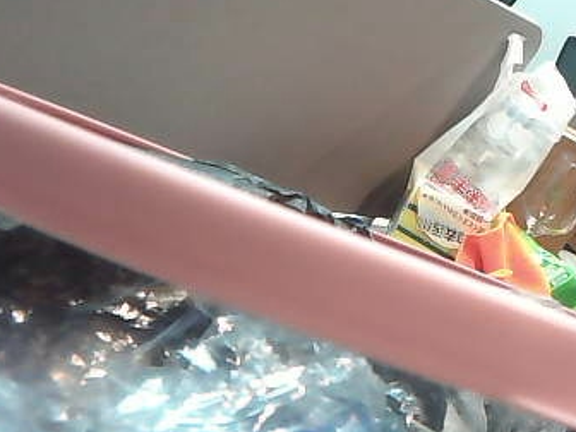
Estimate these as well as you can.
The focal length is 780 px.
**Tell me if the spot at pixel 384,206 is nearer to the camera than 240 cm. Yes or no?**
yes

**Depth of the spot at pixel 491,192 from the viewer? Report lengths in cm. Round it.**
93

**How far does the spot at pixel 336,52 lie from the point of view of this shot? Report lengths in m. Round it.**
0.78

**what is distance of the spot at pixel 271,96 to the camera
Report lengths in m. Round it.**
0.77

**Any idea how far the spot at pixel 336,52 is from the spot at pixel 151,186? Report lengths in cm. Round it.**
70

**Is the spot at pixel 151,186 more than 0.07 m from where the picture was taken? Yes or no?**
yes

